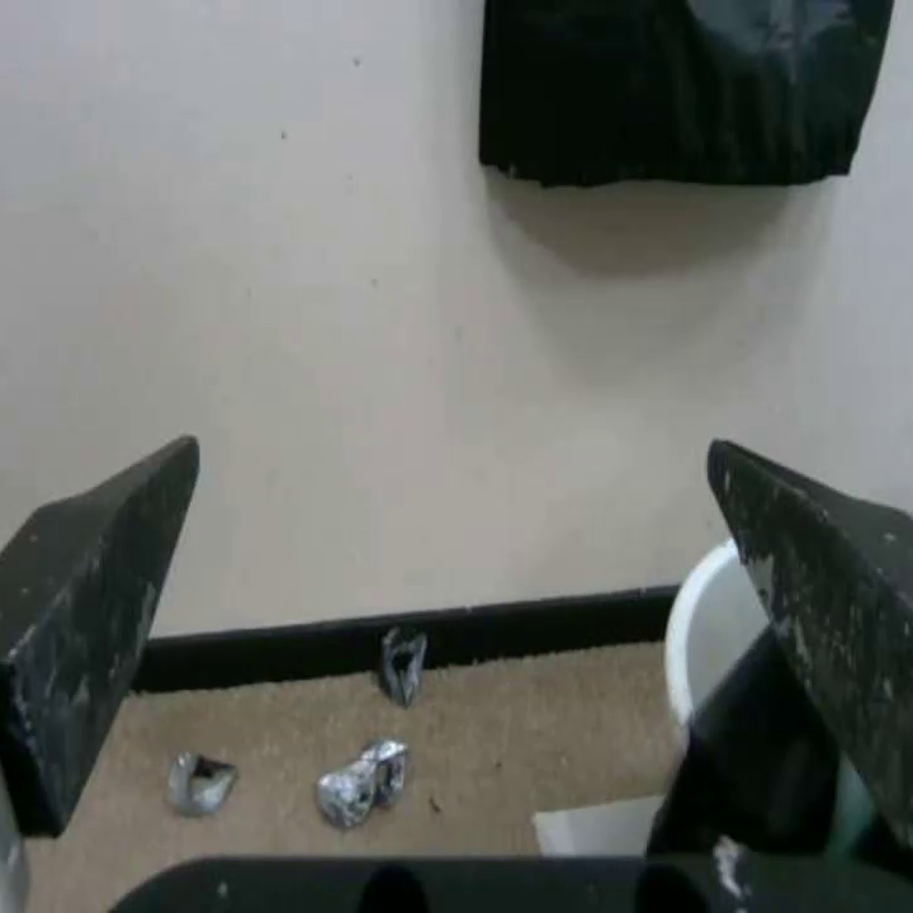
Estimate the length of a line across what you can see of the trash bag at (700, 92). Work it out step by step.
Actual span ≈ 30.4 cm
Opposite edges: (481, 92), (873, 92)
Span in pixels = 873 − 481 = 392 px
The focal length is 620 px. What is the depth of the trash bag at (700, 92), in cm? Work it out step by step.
Depth = focal length × actual span / span in pixels = 620 × 30.4 / 392 = 48.1 cm
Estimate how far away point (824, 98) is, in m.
0.467
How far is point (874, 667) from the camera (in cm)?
8.4
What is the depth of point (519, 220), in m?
0.541
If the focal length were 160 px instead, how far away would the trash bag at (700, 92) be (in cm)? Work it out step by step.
Depth = focal length × actual span / span in pixels = 160 × 30.4 / 392 = 12.4 cm
